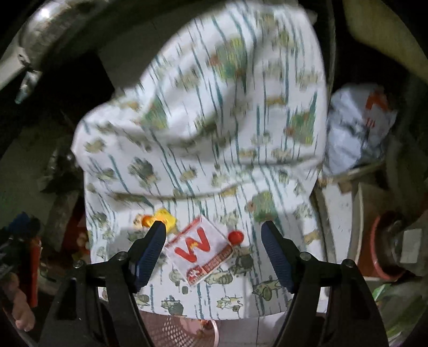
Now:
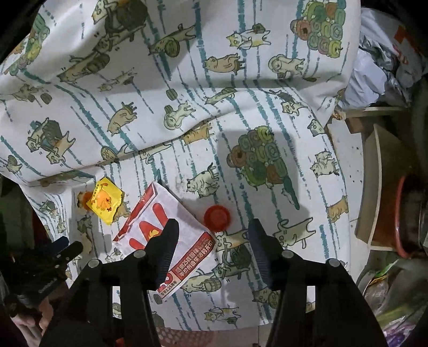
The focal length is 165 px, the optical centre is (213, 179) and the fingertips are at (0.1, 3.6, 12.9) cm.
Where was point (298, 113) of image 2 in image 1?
[288, 182]
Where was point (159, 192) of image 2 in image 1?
[202, 221]
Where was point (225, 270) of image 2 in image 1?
[236, 269]
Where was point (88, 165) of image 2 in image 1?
[162, 195]
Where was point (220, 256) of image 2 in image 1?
[234, 260]
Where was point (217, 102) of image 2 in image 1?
[242, 175]
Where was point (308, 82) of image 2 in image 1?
[297, 162]
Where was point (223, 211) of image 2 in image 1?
[239, 234]
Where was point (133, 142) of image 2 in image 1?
[193, 189]
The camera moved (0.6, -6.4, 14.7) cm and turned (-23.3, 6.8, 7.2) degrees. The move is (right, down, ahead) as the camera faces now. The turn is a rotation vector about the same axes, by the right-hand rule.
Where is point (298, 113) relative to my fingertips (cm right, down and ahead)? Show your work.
In image 1: (288, 182)
Lens distortion: too large to triangulate
Depth by eye ≈ 18.4 cm
Right of the camera ≈ 11.1 cm
Down from the camera ≈ -8.7 cm
From the fingertips = (right, down, depth) − fingertips = (11.1, -8.7, 18.4) − (0.1, 3.6, 12.9) = (11.0, -12.3, 5.5) cm
Between the fingers? no
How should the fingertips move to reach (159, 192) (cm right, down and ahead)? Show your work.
In image 1: (202, 221)
Lens distortion: small
With the camera's turn undone = (202, 221) rotated by (23.3, -6.8, -7.2) degrees = (183, 155)
Parallax in y = 155 − 192 = -37 px
Pixels from centre = 155 − 179 = -24 px
Depth = (focal length × move down − pixels from centre × move ahead) / parallax = (165 × (-6.4) − (-24) × 14.7) / (-37) = (-1056 − (-352.8)) / (-37) = -703.2 / (-37) = 19.0 cm
Right of the camera ≈ -6.6 cm
Down from the camera ≈ 1.5 cm
From the fingertips = (right, down, depth) − fingertips = (-6.6, 1.5, 19.0) − (0.1, 3.6, 12.9) = (-6.7, -2.1, 6.1) cm
Between the fingers? no
